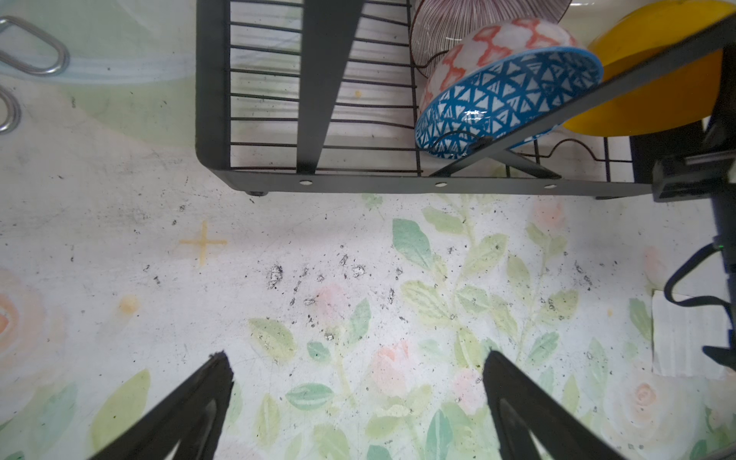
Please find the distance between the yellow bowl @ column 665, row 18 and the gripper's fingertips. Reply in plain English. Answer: Straight-line range from the fingertips to the yellow bowl: 10.9 in.
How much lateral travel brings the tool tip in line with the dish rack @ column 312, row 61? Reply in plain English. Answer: Seen from the wrist camera, the dish rack is offset from the fingertips by 0.5 in to the left.
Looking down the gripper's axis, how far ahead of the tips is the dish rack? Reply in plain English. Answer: Counting only the direction the gripper points, the dish rack is ahead of the jaw tips by 0.8 in.
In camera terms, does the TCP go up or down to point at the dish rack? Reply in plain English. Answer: As shown by the wrist cam, the gripper reaches the dish rack in aim by moving up.
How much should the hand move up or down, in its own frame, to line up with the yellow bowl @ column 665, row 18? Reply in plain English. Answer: The up/down move of the end effector in its own frame that lines it up with the yellow bowl @ column 665, row 18 is 4.8 in up.
